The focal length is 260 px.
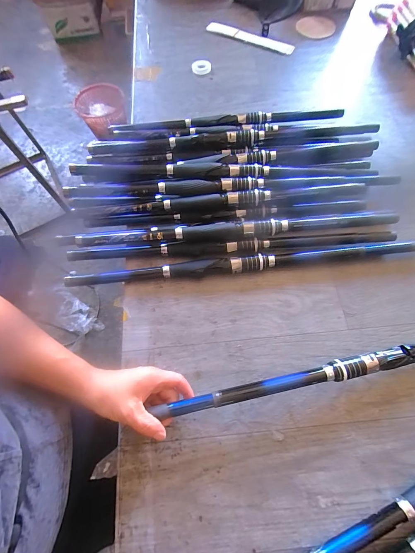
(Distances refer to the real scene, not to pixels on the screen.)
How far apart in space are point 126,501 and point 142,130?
0.65 meters

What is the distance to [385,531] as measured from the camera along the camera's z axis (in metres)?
0.31

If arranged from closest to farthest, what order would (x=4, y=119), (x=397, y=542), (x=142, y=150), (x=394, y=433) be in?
(x=397, y=542), (x=394, y=433), (x=142, y=150), (x=4, y=119)

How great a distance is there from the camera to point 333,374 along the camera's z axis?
0.35m

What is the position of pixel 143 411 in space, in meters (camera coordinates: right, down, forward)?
(-0.077, 0.164, 0.314)

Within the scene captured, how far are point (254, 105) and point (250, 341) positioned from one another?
55.0cm

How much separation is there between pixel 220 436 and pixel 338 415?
169 mm

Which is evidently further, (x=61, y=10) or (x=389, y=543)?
(x=61, y=10)

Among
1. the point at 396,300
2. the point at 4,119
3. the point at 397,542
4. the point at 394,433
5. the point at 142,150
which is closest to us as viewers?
the point at 397,542

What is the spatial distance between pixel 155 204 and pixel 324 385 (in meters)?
0.40

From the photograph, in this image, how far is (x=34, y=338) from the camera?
309 mm

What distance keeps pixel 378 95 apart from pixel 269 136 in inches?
13.00

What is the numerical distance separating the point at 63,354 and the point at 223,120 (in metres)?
0.55

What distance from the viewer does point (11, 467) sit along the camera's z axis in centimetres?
24.2

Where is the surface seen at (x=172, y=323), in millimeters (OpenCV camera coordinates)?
(-57, 77, 424)

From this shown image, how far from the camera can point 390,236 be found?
0.45 m

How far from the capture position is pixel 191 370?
15.56 inches

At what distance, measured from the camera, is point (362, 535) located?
30.4 centimetres

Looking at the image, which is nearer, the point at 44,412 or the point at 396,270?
the point at 44,412

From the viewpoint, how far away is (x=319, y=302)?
0.43 meters

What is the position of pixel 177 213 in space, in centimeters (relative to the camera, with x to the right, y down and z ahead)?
(-5.5, -11.6, 47.9)

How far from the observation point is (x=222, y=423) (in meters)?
0.37
